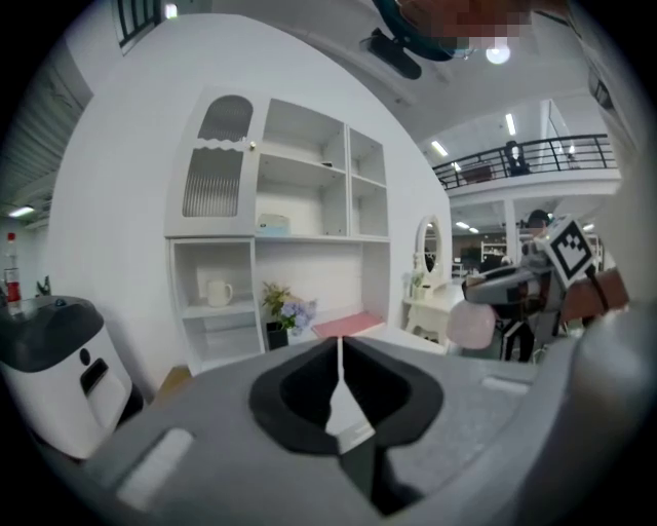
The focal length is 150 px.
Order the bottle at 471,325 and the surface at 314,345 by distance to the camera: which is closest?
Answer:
The nearer one is the surface at 314,345.
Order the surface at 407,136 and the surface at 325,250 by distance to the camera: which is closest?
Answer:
The nearer one is the surface at 325,250.
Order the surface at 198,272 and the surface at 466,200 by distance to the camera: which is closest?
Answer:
The nearer one is the surface at 198,272.
